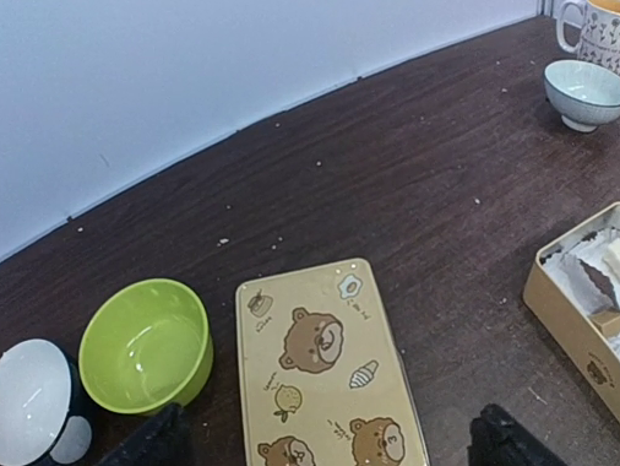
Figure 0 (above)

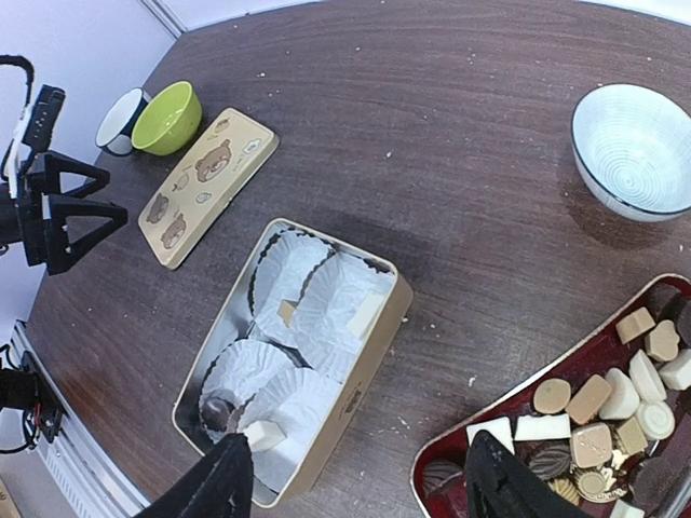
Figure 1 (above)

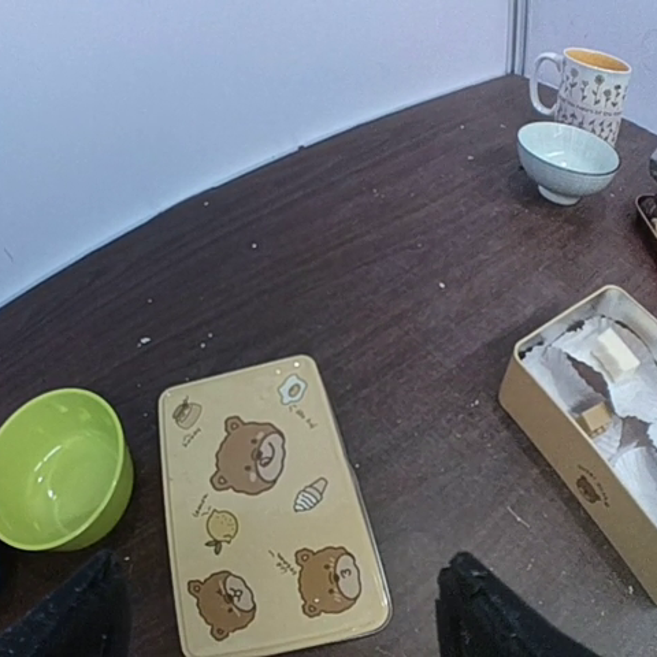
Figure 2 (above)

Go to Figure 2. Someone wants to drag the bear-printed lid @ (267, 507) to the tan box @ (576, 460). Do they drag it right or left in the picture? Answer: right
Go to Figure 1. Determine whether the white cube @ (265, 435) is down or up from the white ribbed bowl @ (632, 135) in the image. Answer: down
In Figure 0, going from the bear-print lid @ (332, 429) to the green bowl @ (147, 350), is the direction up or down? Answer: up
